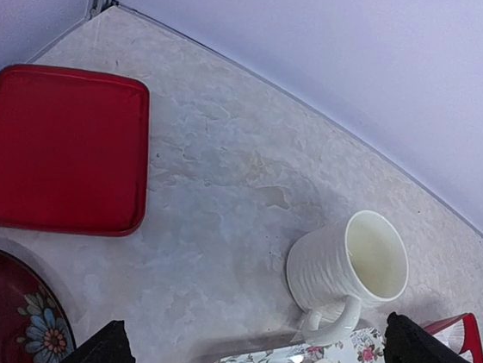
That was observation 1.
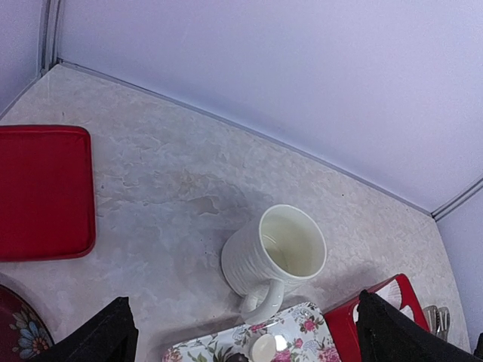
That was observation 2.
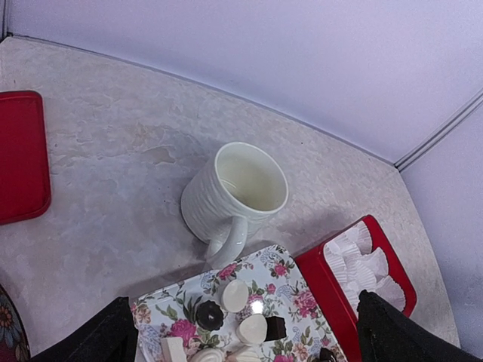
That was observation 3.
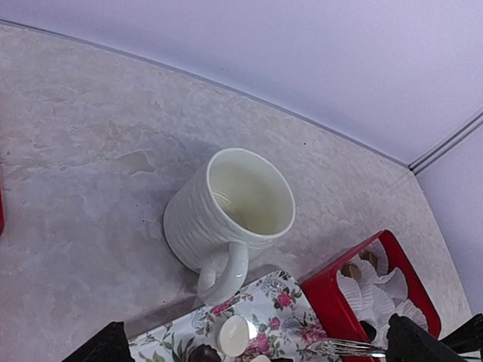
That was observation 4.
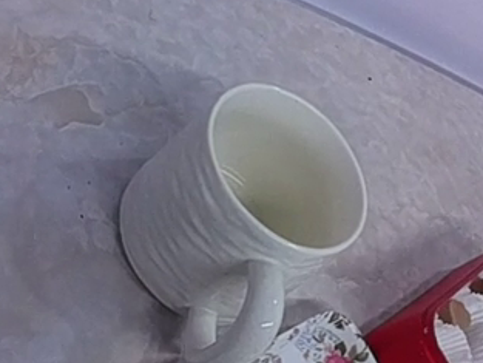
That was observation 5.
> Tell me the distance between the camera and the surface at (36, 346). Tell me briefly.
It's 21.8 cm away.
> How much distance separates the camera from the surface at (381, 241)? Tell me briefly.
Its depth is about 39.1 cm.
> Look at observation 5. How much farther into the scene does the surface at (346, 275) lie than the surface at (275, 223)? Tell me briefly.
5.7 cm.
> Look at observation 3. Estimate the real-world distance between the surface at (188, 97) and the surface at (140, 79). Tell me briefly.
approx 8.9 cm
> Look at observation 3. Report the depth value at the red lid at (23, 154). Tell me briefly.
Looks like 22.6 cm.
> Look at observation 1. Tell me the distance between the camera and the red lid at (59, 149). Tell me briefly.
25.1 cm or so.
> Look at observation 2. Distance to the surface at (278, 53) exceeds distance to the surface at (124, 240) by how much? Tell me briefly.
My estimate is 13.6 cm.
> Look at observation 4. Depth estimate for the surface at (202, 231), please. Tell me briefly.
It's roughly 23.9 cm from the lens.
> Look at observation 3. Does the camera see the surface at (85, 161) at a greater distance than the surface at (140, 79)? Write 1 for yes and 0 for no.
0
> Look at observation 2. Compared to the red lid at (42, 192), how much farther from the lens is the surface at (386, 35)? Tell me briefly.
11.7 cm farther.
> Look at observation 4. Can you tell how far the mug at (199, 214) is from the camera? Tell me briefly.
The camera is 23.6 cm from the mug at (199, 214).
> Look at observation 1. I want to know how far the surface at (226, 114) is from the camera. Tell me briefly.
The surface at (226, 114) sits about 37.4 cm away.
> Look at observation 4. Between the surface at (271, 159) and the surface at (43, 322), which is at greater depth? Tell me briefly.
The surface at (271, 159) is deeper.
